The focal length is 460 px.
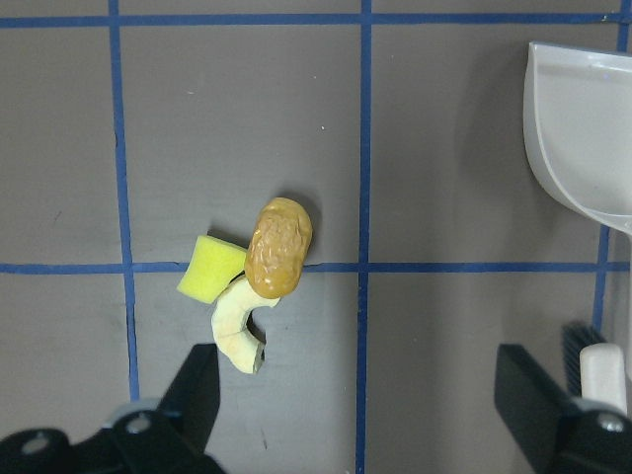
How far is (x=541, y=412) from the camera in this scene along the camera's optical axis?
0.11 metres

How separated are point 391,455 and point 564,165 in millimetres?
340

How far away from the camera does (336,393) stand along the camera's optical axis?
1.546ft

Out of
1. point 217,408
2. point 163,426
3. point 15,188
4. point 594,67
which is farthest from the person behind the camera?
point 15,188

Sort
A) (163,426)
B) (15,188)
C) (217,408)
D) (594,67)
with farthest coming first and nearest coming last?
(15,188)
(594,67)
(217,408)
(163,426)

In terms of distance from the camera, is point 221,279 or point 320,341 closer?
point 221,279

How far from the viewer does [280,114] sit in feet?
1.46

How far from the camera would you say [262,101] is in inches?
17.50

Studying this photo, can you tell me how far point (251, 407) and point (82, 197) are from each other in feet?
0.90

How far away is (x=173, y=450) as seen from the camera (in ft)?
0.29

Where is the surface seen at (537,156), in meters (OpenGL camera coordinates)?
(0.196, 0.072, -0.412)

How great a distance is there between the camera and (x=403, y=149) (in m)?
0.45

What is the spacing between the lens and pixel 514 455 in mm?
474

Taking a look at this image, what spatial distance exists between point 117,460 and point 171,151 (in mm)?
399

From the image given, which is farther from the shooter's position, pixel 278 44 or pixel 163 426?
pixel 278 44

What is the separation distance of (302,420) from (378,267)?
0.18 metres

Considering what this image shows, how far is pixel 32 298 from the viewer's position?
0.47 metres

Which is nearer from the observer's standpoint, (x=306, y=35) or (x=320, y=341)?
(x=306, y=35)

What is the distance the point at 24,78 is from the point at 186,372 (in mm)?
456

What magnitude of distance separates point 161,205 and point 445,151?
0.29 meters

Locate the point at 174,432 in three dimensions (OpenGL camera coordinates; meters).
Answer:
(-0.030, -0.040, -0.094)

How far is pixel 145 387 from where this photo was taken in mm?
473

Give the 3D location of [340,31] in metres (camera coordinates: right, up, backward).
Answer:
(0.019, 0.195, -0.434)
